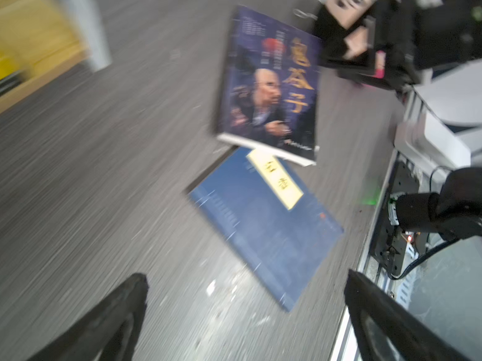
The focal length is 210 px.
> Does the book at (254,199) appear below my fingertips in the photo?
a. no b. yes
a
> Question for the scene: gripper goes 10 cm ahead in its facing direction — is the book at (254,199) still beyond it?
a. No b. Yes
b
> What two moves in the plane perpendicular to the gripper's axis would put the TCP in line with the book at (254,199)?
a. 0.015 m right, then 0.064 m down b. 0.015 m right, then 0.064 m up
a
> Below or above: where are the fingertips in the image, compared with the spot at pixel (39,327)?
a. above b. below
a
